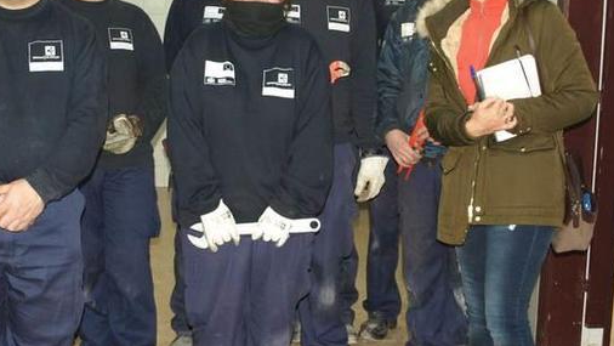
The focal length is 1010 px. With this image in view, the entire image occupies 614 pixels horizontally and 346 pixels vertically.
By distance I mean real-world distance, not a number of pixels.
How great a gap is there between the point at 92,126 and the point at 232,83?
41cm

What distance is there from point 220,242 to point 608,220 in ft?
5.54

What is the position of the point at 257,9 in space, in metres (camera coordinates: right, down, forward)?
(-0.13, -0.45, 2.73)

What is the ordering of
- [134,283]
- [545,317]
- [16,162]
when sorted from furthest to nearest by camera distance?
[545,317], [134,283], [16,162]

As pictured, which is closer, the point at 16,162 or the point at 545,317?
the point at 16,162

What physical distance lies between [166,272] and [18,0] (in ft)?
8.47

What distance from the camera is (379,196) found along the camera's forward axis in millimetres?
3889

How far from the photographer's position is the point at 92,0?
10.7 ft

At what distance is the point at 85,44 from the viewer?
2636 millimetres

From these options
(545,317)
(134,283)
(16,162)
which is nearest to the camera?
(16,162)

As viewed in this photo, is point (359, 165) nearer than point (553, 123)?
No

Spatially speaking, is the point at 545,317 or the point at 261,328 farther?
the point at 545,317

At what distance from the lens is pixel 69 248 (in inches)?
105

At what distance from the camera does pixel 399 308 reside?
4162 millimetres

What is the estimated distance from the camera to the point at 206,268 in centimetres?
281

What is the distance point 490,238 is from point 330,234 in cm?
72

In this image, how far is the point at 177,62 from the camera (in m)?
2.81

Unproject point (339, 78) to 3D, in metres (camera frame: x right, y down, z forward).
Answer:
(0.11, -0.31, 3.33)

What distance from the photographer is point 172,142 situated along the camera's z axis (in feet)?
9.24

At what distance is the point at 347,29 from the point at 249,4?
2.20 feet

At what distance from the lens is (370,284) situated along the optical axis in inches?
162

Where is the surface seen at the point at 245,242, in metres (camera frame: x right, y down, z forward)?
(-0.17, 0.19, 2.79)

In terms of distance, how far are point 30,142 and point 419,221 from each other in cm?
136
